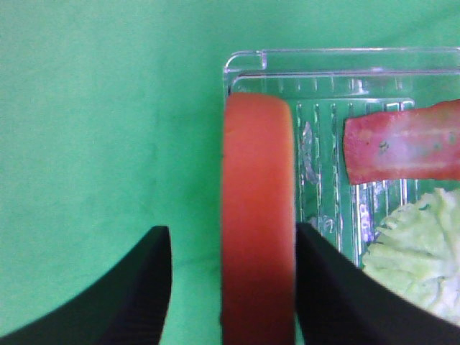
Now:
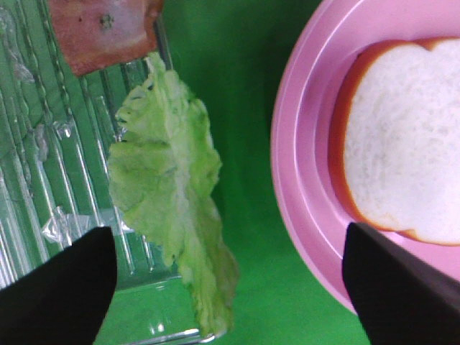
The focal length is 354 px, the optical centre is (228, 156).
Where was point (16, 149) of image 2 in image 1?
hidden
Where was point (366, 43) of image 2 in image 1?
out of view
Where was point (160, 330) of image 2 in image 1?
out of view
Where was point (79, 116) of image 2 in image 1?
[344, 216]
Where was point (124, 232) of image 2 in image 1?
hidden
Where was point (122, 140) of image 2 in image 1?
[378, 242]
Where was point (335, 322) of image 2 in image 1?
out of view
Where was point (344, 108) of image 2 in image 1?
out of view
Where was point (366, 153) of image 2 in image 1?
out of view
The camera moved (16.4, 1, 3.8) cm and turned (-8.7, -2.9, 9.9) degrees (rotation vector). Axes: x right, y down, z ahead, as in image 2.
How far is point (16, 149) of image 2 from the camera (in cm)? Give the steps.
In image 1: hidden, so can't triangulate
Estimated depth ≈ 18.6 cm
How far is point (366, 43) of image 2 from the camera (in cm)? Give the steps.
In image 1: out of view, so can't triangulate
Estimated depth ≈ 17.9 cm
